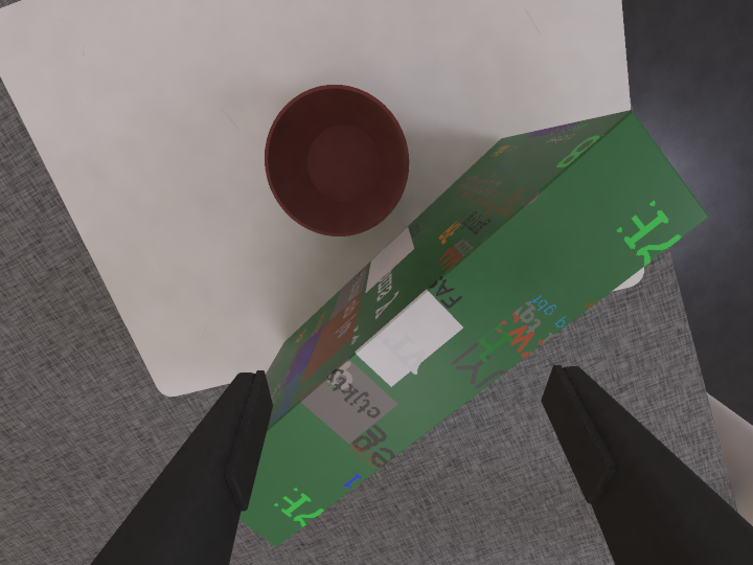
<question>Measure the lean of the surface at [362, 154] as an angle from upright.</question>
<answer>~90°</answer>
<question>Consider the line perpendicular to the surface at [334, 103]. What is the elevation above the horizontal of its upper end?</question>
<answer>~22°</answer>
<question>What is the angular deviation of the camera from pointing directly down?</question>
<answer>~17°</answer>
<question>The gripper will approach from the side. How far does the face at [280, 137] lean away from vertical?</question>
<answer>~14°</answer>
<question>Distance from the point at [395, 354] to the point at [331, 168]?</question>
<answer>~18 cm</answer>
